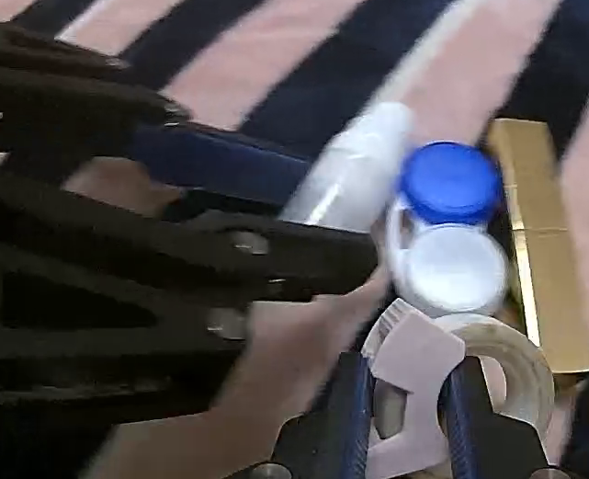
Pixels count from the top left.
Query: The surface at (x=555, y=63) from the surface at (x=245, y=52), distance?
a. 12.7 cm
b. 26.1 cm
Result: a. 12.7 cm
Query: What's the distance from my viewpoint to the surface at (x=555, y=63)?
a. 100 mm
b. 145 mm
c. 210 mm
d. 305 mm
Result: c. 210 mm
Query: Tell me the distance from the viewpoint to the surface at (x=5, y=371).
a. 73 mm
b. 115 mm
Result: a. 73 mm
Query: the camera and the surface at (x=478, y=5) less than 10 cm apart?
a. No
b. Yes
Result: a. No
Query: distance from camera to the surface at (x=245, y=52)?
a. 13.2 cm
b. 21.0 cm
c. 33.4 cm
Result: b. 21.0 cm
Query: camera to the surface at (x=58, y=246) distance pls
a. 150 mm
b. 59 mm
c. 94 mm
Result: c. 94 mm
